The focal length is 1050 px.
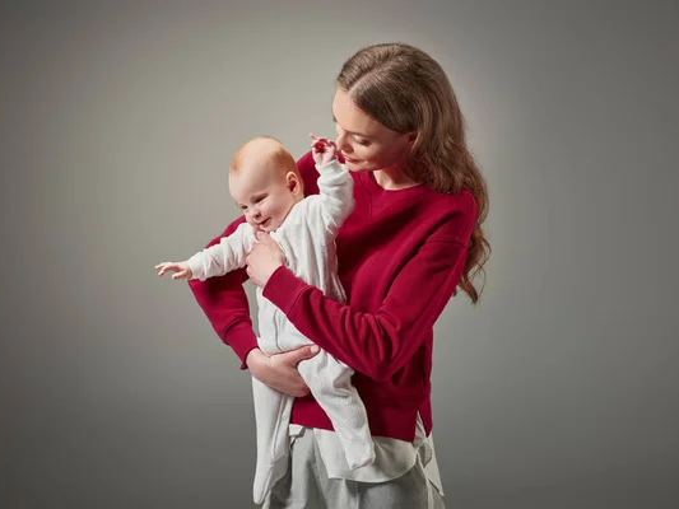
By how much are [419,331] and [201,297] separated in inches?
28.6

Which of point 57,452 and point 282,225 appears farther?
point 57,452

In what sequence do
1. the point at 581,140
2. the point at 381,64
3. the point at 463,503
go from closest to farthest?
1. the point at 381,64
2. the point at 463,503
3. the point at 581,140

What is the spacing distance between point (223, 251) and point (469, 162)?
26.6 inches

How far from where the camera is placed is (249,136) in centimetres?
525

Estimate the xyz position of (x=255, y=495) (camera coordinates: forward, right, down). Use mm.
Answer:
(2605, -209, 599)

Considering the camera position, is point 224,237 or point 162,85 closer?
point 224,237

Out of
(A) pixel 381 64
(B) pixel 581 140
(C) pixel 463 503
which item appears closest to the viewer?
(A) pixel 381 64

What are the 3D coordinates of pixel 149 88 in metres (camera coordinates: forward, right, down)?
(5.40, -0.98, -0.86)

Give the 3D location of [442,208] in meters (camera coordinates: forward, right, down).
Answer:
(2.43, 0.24, -0.11)

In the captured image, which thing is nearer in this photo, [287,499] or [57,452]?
[287,499]

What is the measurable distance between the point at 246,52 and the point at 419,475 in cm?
323

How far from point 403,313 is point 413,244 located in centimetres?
17

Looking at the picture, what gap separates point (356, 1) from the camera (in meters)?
5.20

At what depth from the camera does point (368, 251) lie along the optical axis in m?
2.52

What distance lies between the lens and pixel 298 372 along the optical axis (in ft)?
8.25

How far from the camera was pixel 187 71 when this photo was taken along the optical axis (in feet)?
17.6

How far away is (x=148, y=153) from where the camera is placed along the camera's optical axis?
5.41m

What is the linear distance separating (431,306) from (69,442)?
2.80 m

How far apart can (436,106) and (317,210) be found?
371 millimetres

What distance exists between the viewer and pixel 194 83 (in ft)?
17.5

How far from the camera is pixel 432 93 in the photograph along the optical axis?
96.9 inches

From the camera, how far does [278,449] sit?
2547 mm
